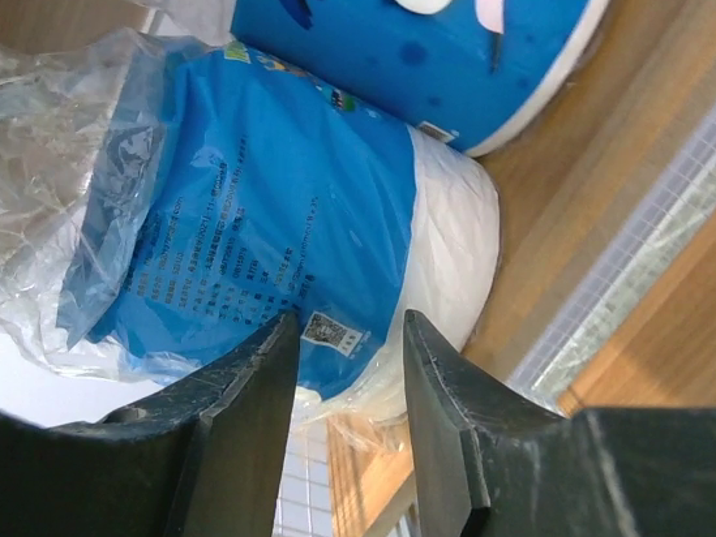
Depth reading at the spot at (712, 102)?
(A) 11.8 cm
(B) 6.0 cm
A

Which lies at the greater depth: the spot at (34, 68) or the spot at (417, 11)?
(A) the spot at (417, 11)
(B) the spot at (34, 68)
A

depth of the spot at (162, 347)
(A) 20.1 cm
(B) 9.3 cm
(C) 13.6 cm
C

Determine whether the spot at (643, 11) is positioned farther from the camera than the spot at (641, 245).
(A) Yes
(B) No
B

Find the distance between the spot at (584, 201) and the camera.
(A) 13.4 cm
(B) 50.8 cm
(C) 26.1 cm
A

In three-dimensional space, how far apart are the spot at (641, 245) and the spot at (162, 347)?
(A) 39.6 cm
(B) 63.6 cm
A

